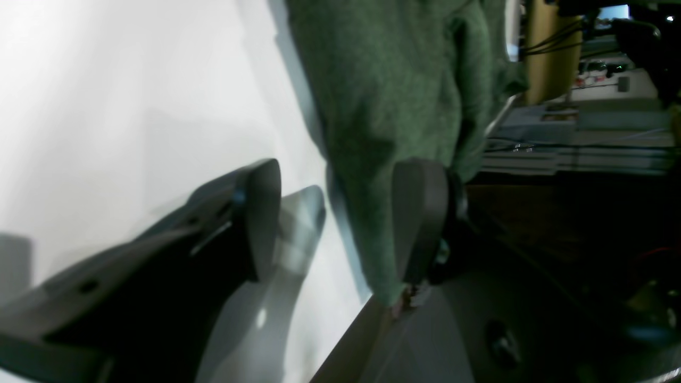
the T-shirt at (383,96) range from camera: 0.118 m
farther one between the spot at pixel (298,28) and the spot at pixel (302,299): the spot at pixel (302,299)
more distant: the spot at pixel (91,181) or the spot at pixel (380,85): the spot at pixel (380,85)
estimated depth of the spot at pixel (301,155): 0.128 m
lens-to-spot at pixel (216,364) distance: 0.104 m
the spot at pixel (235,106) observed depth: 0.101 m
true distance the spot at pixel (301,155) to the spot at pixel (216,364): 0.087 m
